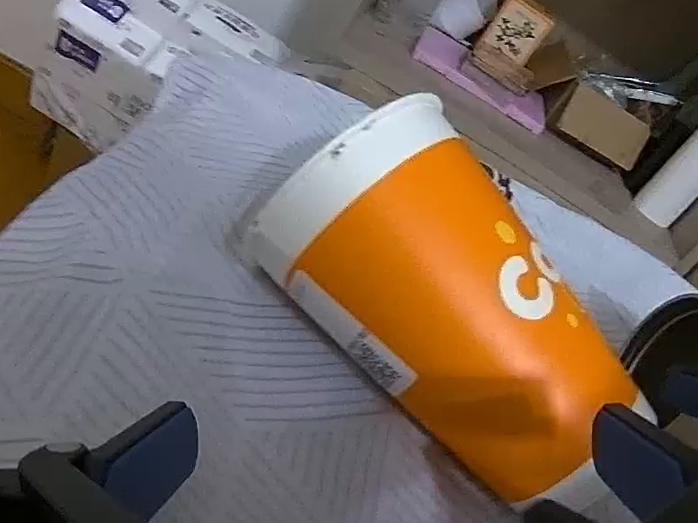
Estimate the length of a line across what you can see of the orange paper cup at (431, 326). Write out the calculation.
Real span: about 7.0 cm
Opposite edges: (375, 383), (528, 230)
Apparent span = sqrt((528 - 375)^2 + (383 - 230)^2) = 216 px
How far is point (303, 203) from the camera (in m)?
0.190
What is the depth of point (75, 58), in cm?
71.4
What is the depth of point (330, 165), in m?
0.188
